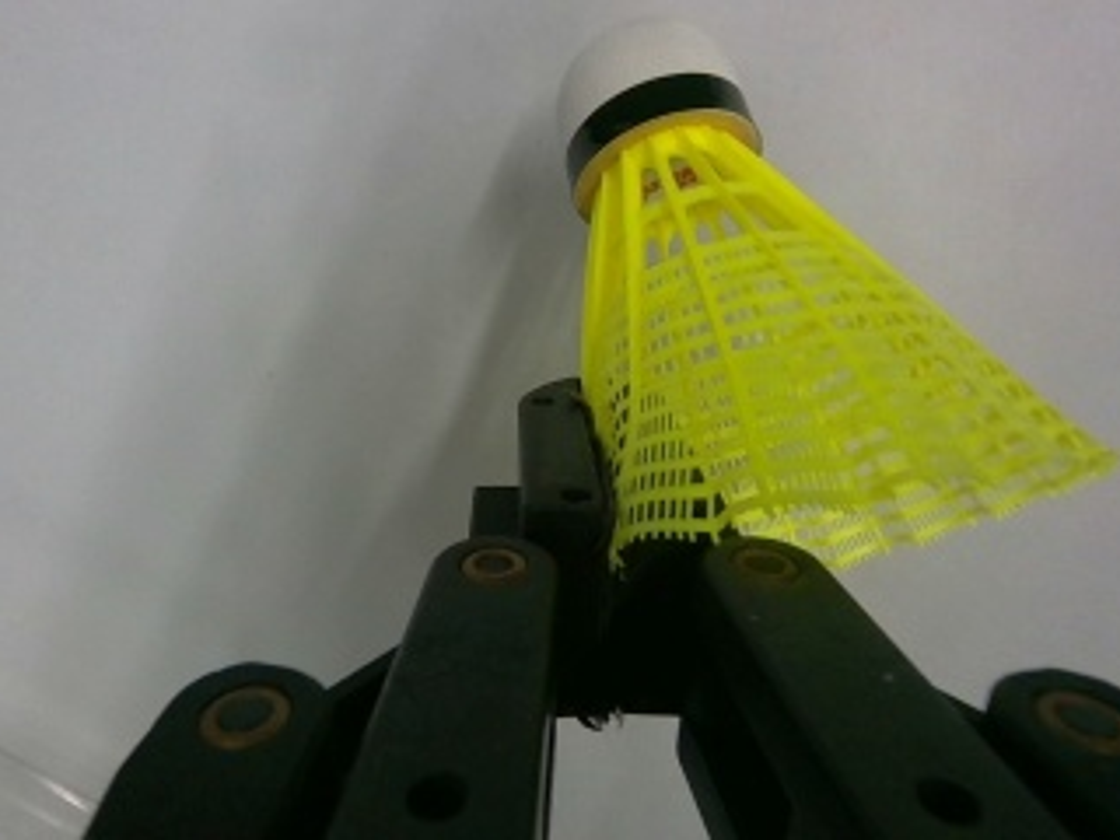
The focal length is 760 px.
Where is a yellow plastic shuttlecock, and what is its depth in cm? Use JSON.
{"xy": [817, 421], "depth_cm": 7.8}
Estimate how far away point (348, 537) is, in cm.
15.8
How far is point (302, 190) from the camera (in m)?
0.153
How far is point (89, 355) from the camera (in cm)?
16.2
